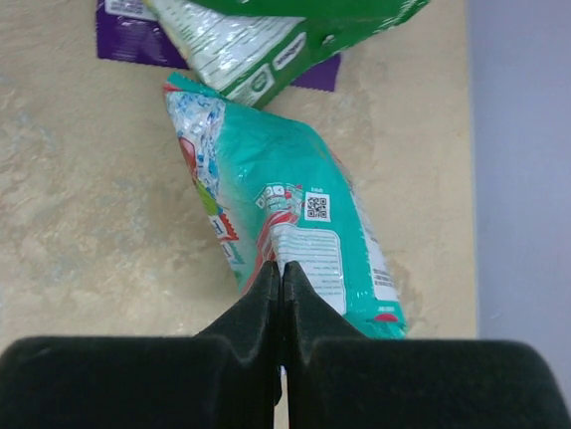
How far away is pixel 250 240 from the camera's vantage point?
0.157 m

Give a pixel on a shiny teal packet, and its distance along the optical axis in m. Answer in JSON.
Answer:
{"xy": [298, 213], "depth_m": 0.150}

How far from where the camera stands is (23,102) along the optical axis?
16.9 centimetres

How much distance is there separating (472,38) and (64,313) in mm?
372

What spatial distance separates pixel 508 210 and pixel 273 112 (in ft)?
0.814

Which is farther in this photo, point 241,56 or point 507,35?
point 507,35

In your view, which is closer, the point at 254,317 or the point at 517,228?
the point at 254,317

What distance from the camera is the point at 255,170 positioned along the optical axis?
5.89 inches

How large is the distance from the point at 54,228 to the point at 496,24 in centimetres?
36.3

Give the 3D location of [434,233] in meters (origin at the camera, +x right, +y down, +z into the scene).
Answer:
(0.119, 0.015, 0.313)

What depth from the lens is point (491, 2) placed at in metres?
0.330

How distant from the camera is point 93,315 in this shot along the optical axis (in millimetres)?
190

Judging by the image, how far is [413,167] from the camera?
0.964 ft

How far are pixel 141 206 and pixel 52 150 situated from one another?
0.046 metres

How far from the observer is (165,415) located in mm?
30

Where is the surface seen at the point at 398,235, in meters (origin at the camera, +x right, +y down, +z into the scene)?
(0.084, 0.016, 0.292)

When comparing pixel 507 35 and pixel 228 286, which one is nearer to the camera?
pixel 228 286

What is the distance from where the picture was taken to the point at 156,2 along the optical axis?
0.539 ft
